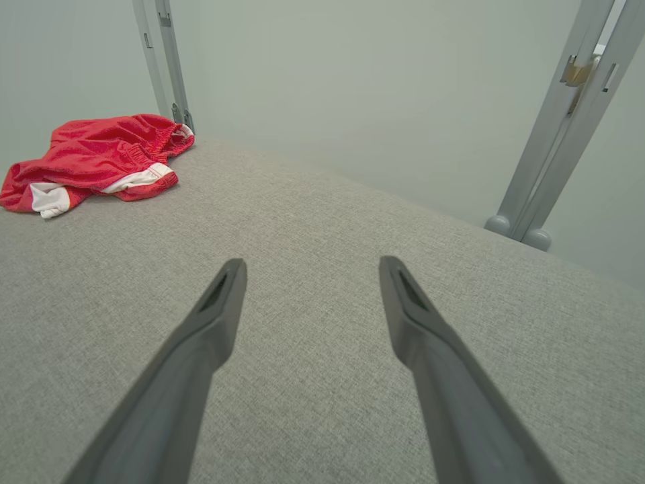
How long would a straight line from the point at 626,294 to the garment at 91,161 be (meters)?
0.535 m.
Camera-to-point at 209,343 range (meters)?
0.079 m.
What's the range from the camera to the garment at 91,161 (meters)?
0.359 m.
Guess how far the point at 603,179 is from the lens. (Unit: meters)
0.500 m.
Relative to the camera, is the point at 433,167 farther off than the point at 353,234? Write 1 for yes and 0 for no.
1
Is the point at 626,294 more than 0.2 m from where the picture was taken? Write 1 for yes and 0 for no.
1
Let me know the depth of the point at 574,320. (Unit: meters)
0.251 m.
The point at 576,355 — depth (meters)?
0.225 m.
